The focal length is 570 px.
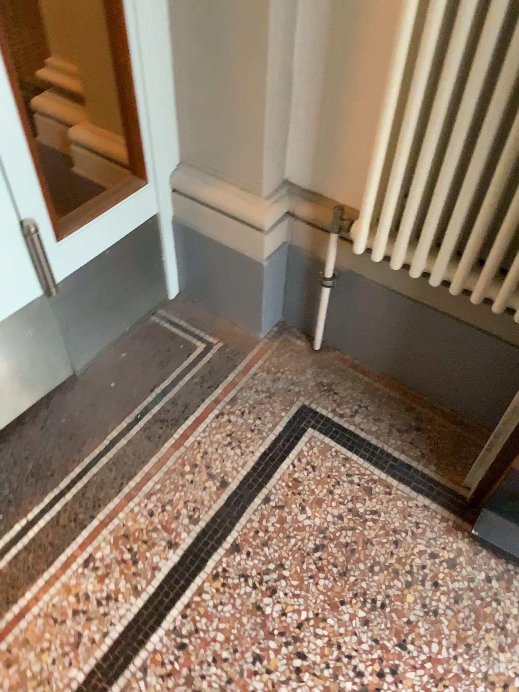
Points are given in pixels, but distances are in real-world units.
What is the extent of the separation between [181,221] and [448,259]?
74 cm

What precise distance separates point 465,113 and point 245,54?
476 millimetres

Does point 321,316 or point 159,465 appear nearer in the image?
point 159,465

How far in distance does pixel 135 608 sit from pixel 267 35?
1186mm

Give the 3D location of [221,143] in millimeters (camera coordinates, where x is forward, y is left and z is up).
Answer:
(1381, 88, 471)

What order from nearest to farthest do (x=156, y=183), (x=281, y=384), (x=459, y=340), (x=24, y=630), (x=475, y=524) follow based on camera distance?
1. (x=24, y=630)
2. (x=475, y=524)
3. (x=459, y=340)
4. (x=156, y=183)
5. (x=281, y=384)

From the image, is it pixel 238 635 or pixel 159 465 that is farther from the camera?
pixel 159 465

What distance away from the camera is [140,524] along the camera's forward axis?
4.26 ft

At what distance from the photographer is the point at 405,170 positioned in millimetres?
1132

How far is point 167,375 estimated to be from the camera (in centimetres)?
158

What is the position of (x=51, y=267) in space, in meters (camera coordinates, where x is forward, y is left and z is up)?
(1.30, 0.47, 0.16)

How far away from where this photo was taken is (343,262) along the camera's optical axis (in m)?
1.45

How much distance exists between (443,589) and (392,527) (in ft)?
0.53

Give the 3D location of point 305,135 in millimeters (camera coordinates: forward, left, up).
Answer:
(1348, -111, 479)

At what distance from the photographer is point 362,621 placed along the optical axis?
1179 mm

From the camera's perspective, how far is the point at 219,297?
5.53 feet

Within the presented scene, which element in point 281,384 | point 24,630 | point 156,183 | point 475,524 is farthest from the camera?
point 281,384

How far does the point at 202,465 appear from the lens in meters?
1.40

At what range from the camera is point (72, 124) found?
1673 millimetres

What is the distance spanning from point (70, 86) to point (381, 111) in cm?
102

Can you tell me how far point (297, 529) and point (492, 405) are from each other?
585mm

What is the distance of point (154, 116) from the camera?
1345mm

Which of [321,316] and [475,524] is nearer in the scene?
[475,524]
